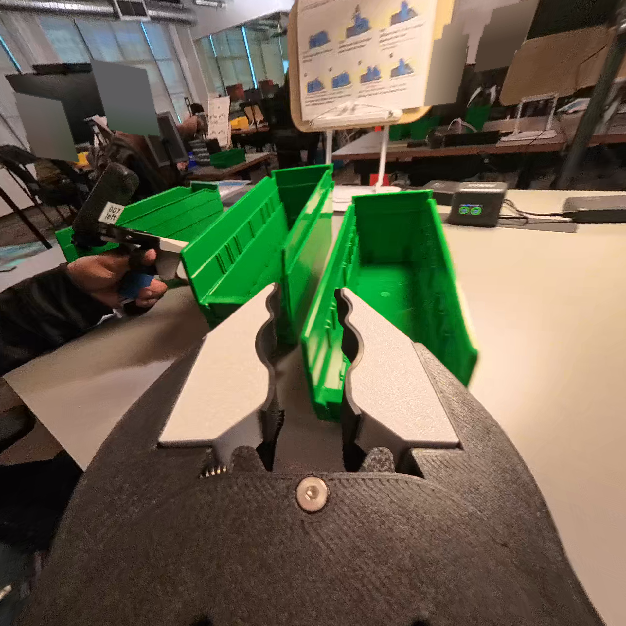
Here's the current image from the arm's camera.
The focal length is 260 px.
Q: Depth to the spot at (249, 342), please. No need to be exact. Write numbers in words.
A: Nine centimetres.
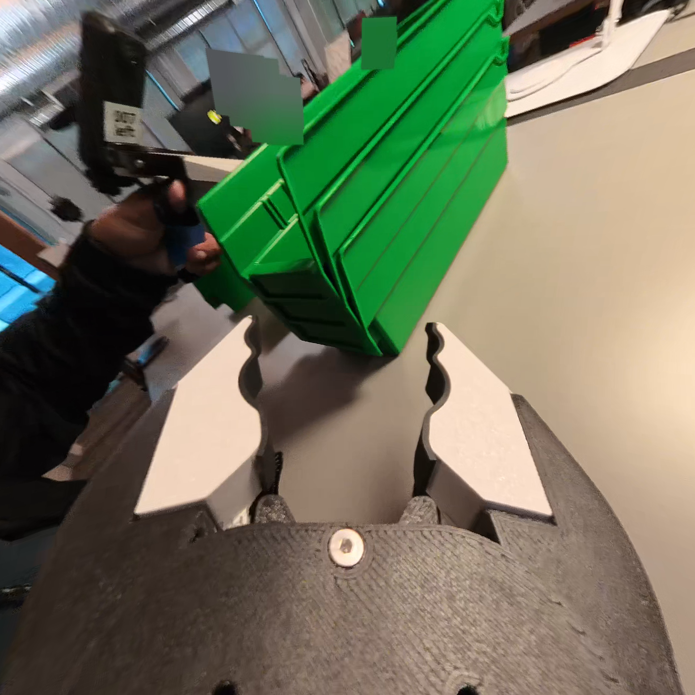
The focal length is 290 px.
Q: Depth to the spot at (685, 586), please. No need to be exact. Write numbers in words.
A: Ten centimetres.
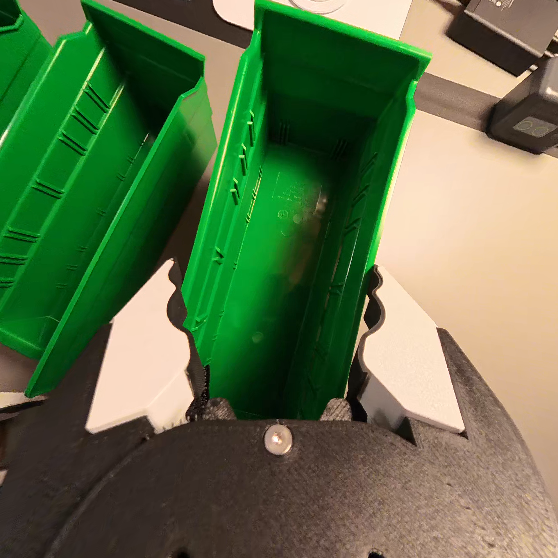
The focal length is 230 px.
Q: Depth to the spot at (484, 162), please. No need to be exact. Write numbers in words.
A: Twenty-eight centimetres.
